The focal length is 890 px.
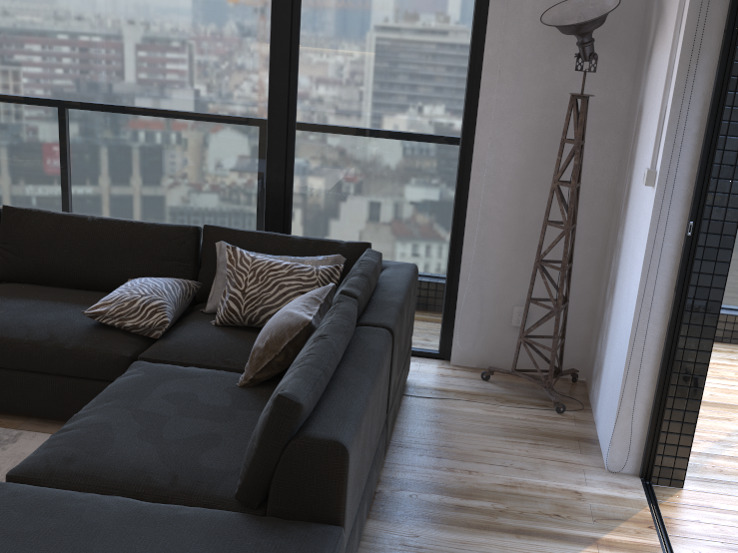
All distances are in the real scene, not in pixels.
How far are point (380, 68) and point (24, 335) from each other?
2.03m

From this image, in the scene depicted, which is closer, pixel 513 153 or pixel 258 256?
pixel 258 256

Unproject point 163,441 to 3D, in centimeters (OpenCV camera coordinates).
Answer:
(-62, 50, 267)

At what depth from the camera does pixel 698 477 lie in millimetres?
3578

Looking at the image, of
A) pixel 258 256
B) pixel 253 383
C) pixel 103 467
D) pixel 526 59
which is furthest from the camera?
pixel 526 59

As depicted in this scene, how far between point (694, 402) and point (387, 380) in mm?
1208

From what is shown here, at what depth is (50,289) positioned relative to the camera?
13.3ft

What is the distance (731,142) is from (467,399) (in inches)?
65.0

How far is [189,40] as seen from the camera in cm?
439

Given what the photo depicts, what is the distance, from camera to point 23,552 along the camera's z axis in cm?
208

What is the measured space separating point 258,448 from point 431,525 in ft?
3.05

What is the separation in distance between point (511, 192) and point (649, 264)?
1.11 metres

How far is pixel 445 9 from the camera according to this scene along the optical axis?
418cm

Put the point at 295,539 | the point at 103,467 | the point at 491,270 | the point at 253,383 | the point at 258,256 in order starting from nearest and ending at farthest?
1. the point at 295,539
2. the point at 103,467
3. the point at 253,383
4. the point at 258,256
5. the point at 491,270

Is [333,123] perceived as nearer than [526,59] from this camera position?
No

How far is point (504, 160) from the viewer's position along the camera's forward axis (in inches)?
166

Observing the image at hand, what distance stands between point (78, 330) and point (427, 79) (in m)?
1.98

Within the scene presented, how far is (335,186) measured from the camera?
14.7 ft

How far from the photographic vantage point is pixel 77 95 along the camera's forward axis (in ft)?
14.9

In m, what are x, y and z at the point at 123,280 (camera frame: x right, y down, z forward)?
(-1.12, 0.02, 4.06)

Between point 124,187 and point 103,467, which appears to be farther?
point 124,187

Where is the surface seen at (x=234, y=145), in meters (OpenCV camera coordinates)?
(-0.67, -0.65, 4.49)

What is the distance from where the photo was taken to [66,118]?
458 cm
